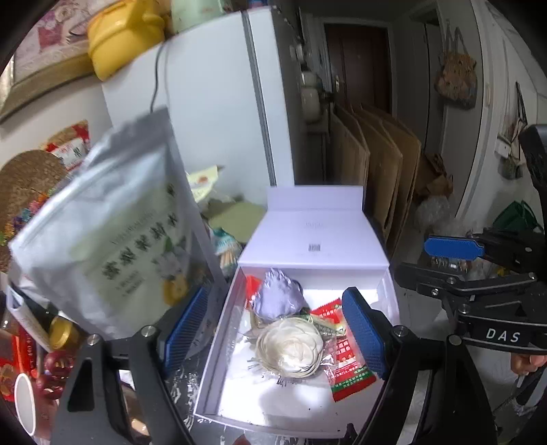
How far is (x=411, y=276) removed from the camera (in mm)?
118

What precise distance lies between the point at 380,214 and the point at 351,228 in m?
0.205

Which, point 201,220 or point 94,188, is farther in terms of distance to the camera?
point 201,220

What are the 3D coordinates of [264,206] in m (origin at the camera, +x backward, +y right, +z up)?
(-0.518, -0.020, 0.061)

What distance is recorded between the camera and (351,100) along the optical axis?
2.529 meters

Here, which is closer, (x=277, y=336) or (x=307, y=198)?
(x=277, y=336)

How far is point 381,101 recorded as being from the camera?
7.808ft

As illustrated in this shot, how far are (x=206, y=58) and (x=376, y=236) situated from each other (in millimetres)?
472

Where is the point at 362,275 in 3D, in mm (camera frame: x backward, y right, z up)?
(-279, 130, -63)

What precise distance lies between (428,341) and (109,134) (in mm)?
247

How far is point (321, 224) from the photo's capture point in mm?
394

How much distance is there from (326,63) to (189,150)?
2.822 m

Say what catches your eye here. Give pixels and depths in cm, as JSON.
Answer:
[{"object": "open white box", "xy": [219, 342], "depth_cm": 22.7}, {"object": "lilac pouch", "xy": [279, 294], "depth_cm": 24.1}, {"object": "silver bag", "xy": [113, 233], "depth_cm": 14.1}]

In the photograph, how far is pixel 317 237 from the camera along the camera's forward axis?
0.351 m

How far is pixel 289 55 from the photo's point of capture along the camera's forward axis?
0.371 meters

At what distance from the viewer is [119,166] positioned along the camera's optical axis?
139mm

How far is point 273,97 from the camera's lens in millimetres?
340

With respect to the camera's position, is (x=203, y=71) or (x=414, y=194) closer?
(x=203, y=71)
